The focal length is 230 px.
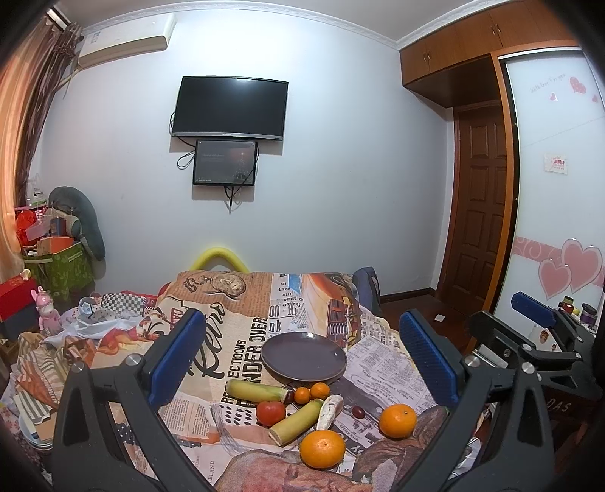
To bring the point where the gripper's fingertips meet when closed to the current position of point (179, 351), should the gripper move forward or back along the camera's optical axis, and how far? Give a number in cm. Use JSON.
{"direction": "back", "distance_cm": 5.0}

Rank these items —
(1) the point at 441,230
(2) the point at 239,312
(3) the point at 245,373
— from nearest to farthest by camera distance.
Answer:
1. (3) the point at 245,373
2. (2) the point at 239,312
3. (1) the point at 441,230

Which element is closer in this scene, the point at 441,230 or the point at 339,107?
the point at 339,107

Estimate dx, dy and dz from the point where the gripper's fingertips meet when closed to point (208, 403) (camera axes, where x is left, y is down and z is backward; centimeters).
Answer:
(17.0, 25.4, -19.1)

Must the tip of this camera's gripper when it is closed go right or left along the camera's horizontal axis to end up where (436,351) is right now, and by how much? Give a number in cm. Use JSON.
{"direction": "right", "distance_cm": 5.5}

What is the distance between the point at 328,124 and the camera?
1.531 m

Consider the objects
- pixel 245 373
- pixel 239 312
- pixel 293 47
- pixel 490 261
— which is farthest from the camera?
pixel 490 261

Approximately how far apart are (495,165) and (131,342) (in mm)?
2484

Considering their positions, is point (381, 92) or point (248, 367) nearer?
point (248, 367)

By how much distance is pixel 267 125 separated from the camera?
1.340 metres

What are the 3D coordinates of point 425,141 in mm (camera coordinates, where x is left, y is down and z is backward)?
(-1157, -972, -1831)

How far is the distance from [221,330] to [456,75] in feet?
7.068

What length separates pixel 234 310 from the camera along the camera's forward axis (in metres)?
0.662

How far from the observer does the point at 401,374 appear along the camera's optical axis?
43.9cm

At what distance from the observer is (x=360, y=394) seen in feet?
1.276

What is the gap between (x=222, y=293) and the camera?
69.0 cm

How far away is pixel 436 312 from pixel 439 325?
0.794 ft

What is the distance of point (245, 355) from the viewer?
0.477m

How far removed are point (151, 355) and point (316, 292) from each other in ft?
2.439

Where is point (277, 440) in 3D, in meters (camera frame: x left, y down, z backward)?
(0.039, 0.298, -0.257)

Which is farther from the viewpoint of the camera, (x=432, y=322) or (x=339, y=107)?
(x=432, y=322)

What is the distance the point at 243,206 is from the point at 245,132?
1.593 feet

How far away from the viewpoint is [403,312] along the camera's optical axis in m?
1.903

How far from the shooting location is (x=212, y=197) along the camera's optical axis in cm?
141.3

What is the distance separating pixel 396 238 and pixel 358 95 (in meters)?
1.261

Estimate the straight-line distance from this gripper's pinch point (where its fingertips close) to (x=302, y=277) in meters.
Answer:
0.756

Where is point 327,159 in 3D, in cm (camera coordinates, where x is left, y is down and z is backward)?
(-17.6, -60.7, -159.3)
